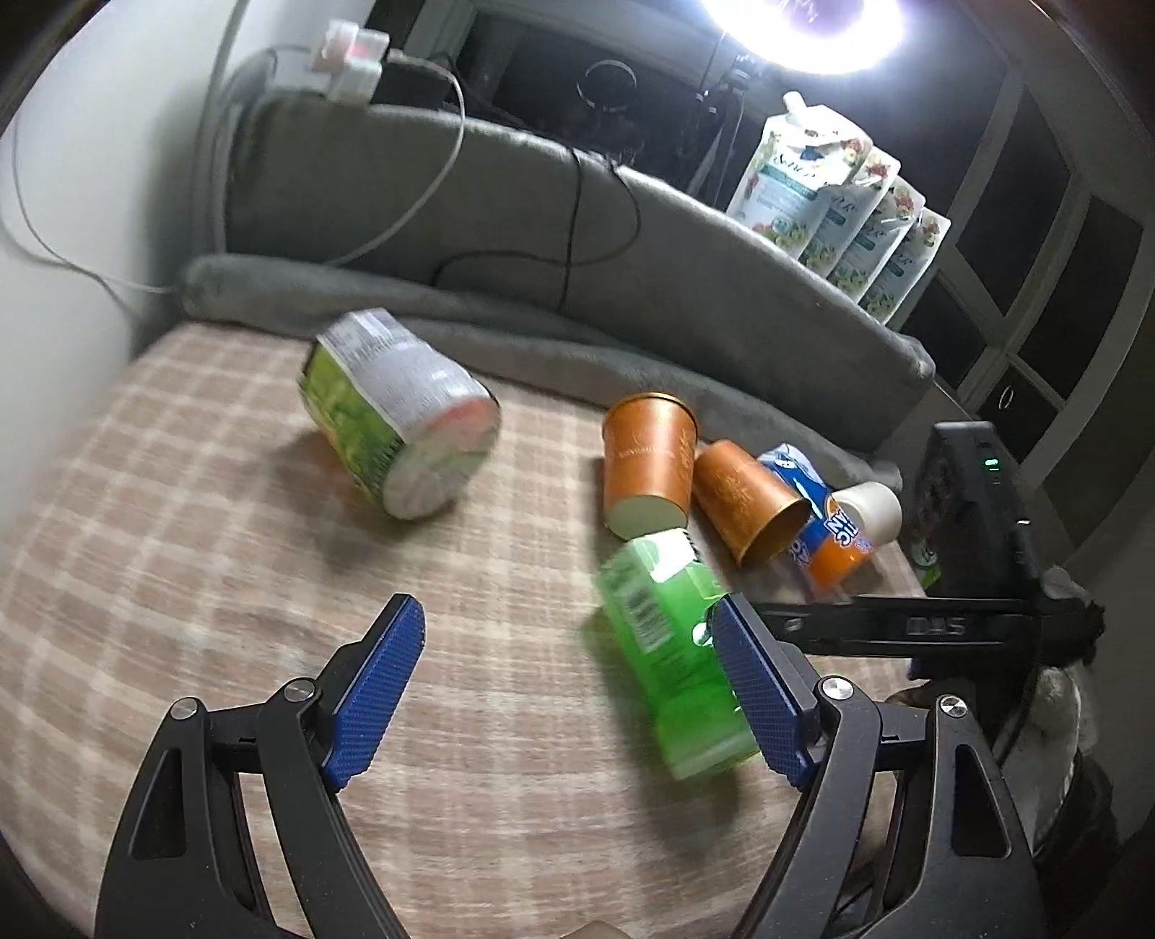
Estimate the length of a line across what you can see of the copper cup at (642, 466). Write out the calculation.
Actual span ≈ 5.7 cm
Edges: (604, 466), (693, 466)
Apparent span = 693 - 604 = 89 px
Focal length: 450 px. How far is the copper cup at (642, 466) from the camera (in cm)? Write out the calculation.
Distance from the camera = focal length * actual span / apparent span = 450 * 5.7 / 89 = 28.8 cm
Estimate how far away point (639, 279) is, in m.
0.357
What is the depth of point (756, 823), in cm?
16.7
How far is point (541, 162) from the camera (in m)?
0.281
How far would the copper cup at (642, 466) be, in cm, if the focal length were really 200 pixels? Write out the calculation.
Distance from the camera = focal length * actual span / apparent span = 200 * 5.7 / 89 = 12.8 cm
